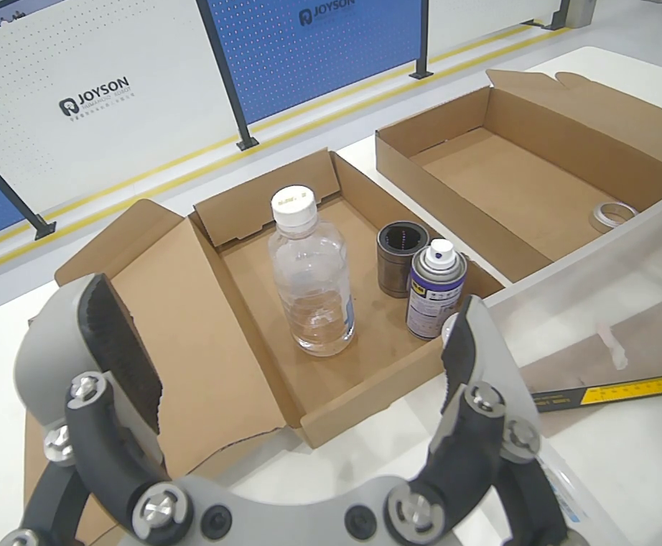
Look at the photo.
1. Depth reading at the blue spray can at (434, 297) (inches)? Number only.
11.9
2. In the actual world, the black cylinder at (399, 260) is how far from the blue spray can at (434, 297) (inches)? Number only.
2.3
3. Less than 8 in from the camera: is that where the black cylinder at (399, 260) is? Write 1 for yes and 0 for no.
0
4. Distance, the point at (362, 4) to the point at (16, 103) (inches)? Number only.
85.3
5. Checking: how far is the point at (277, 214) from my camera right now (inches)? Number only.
9.0
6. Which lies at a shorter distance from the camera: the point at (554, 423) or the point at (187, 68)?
point at (554, 423)
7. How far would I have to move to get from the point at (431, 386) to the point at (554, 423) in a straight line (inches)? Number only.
4.0
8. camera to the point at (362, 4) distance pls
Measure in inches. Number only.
88.0
